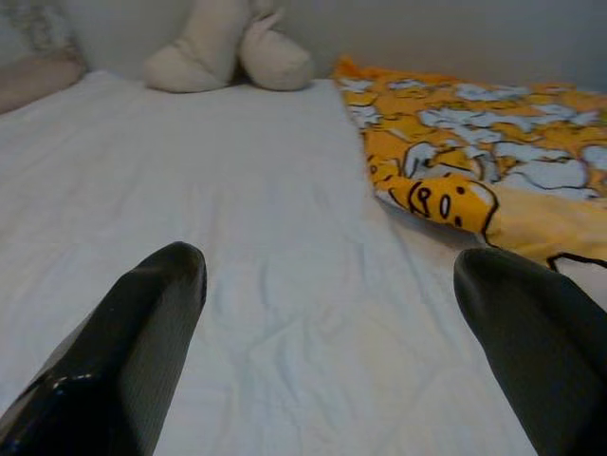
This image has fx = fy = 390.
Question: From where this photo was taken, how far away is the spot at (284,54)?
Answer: Its depth is about 1042 mm.

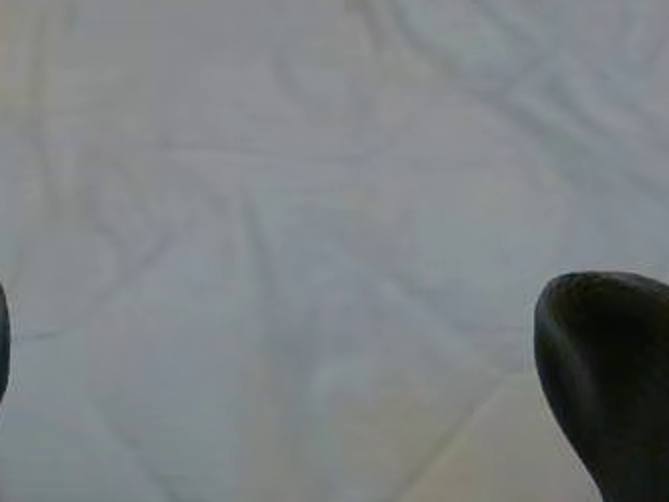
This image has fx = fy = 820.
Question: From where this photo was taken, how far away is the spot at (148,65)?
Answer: Its depth is about 401 mm.

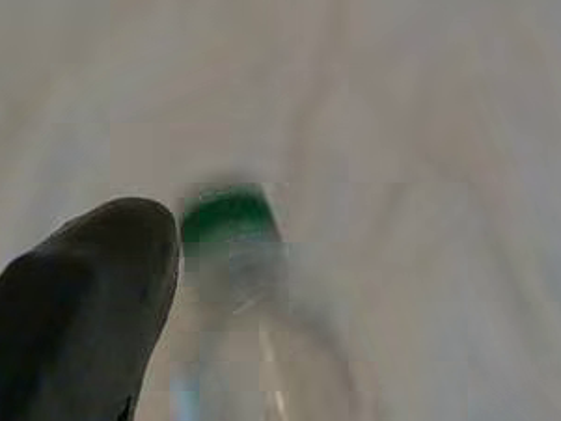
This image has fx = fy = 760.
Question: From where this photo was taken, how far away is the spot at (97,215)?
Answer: Its depth is about 98 mm.

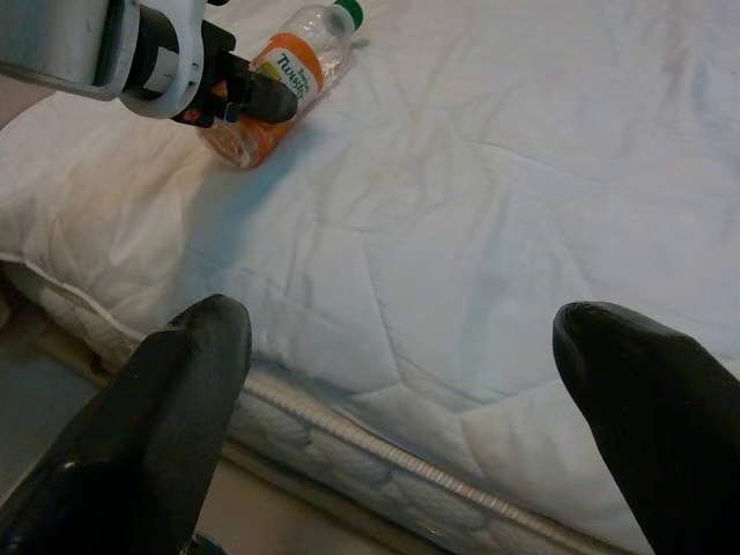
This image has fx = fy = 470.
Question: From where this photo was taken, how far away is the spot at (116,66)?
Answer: Its depth is about 216 mm.

